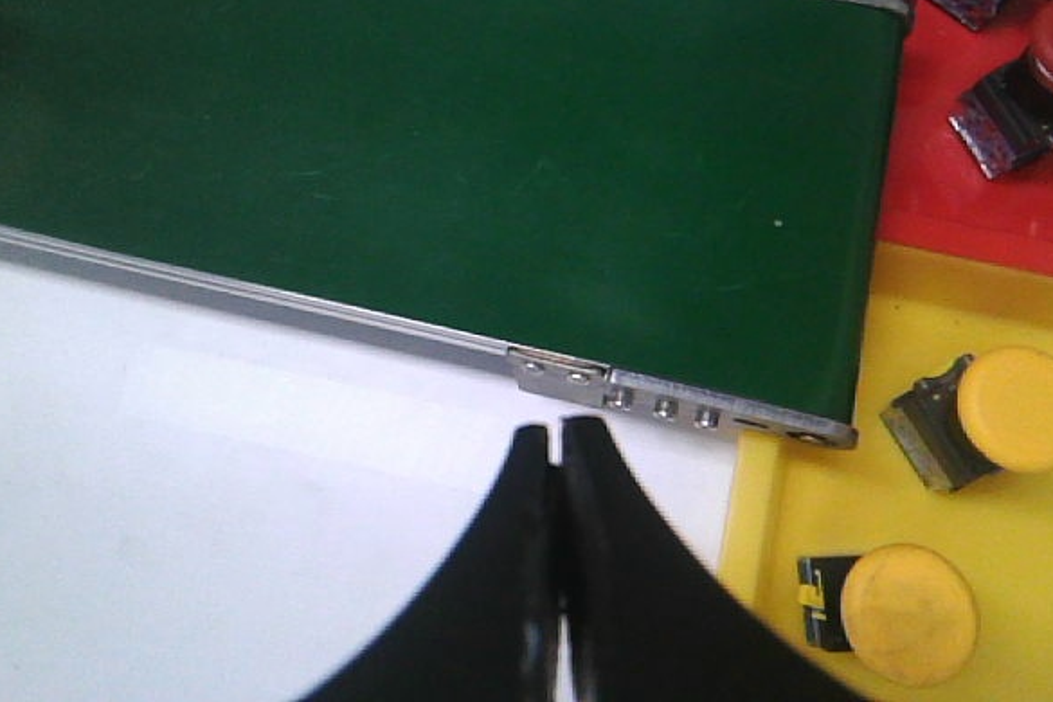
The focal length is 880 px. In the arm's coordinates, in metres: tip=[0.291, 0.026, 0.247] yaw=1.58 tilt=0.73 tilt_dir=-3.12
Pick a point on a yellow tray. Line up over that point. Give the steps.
Yellow tray: at (1039, 544)
Where the gripper would land: (580, 553)
Offset right in the image ≈ 0.167 m
Offset up in the image ≈ 0.003 m
Image right, in the arm's axes = (cos(yaw), sin(yaw)) = (cos(1.58), sin(1.58)) = (-0.009, 1.000)
Image up, in the arm's axes = (-sin(yaw), cos(yaw)) = (-1.000, -0.009)
Move = offset right × image right + offset up × image up = 0.167 × (-0.009, 1.000) + 0.003 × (-1.000, -0.009) = (-0.005, 0.167) m
Target = tip + move = (0.291, 0.026) + (-0.005, 0.167) = (0.286, 0.193) m
Distance to move = √((-0.005)² + 0.167²) = 0.167 m
Already lined up (within 0.02 m)? 0.167 ≥ 0.02, so no
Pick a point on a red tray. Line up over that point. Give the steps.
Red tray: at (1052, 216)
Where the gripper would land: (580, 553)
Offset right in the image ≈ 0.194 m
Offset up in the image ≈ 0.128 m
Image right, in the arm's axes = (cos(yaw), sin(yaw)) = (cos(1.58), sin(1.58)) = (-0.009, 1.000)
Image up, in the arm's axes = (-sin(yaw), cos(yaw)) = (-1.000, -0.009)
Move = offset right × image right + offset up × image up = 0.194 × (-0.009, 1.000) + 0.128 × (-1.000, -0.009) = (-0.130, 0.193) m
Target = tip + move = (0.291, 0.026) + (-0.130, 0.193) = (0.161, 0.219) m
Distance to move = √((-0.130)² + 0.193²) = 0.233 m
Already lined up (within 0.02 m)? 0.233 ≥ 0.02, so no
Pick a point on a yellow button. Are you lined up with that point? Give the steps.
Yellow button: at (1023, 413)
Where the gripper would land: (580, 553)
Offset right in the image ≈ 0.133 m
Offset up in the image ≈ 0.037 m
Image right, in the arm's axes = (cos(yaw), sin(yaw)) = (cos(1.58), sin(1.58)) = (-0.009, 1.000)
Image up, in the arm's axes = (-sin(yaw), cos(yaw)) = (-1.000, -0.009)
Move = offset right × image right + offset up × image up = 0.133 × (-0.009, 1.000) + 0.037 × (-1.000, -0.009) = (-0.038, 0.133) m
Target = tip + move = (0.291, 0.026) + (-0.038, 0.133) = (0.253, 0.159) m
Distance to move = √((-0.038)² + 0.133²) = 0.138 m
Lined up (within 0.02 m)? 0.138 ≥ 0.02, so no
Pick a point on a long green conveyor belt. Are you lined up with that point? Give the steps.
Long green conveyor belt: at (472, 139)
Where the gripper would land: (580, 553)
Offset right in the image ≈ -0.034 m
Offset up in the image ≈ 0.136 m
Image right, in the arm's axes = (cos(yaw), sin(yaw)) = (cos(1.58), sin(1.58)) = (-0.009, 1.000)
Image up, in the arm's axes = (-sin(yaw), cos(yaw)) = (-1.000, -0.009)
Move = offset right × image right + offset up × image up = -0.034 × (-0.009, 1.000) + 0.136 × (-1.000, -0.009) = (-0.136, -0.035) m
Target = tip + move = (0.291, 0.026) + (-0.136, -0.035) = (0.155, -0.009) m
Distance to move = √((-0.136)² + (-0.035)²) = 0.140 m
Lined up (within 0.02 m)? 0.140 ≥ 0.02, so no
